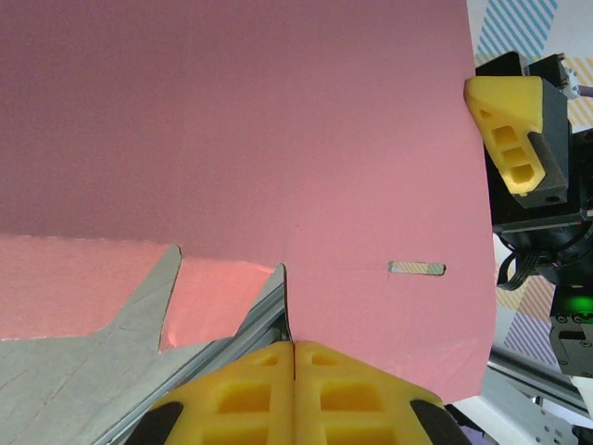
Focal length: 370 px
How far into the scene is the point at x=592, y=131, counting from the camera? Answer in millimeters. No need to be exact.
roughly 207 millimetres
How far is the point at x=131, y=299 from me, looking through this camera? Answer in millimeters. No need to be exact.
roughly 254 millimetres
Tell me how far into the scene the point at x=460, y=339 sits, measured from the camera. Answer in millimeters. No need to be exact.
roughly 156 millimetres
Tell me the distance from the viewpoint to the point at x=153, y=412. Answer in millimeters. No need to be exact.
roughly 61 millimetres
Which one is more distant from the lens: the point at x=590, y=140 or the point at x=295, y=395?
the point at x=590, y=140
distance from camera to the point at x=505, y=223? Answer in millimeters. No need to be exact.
roughly 206 millimetres
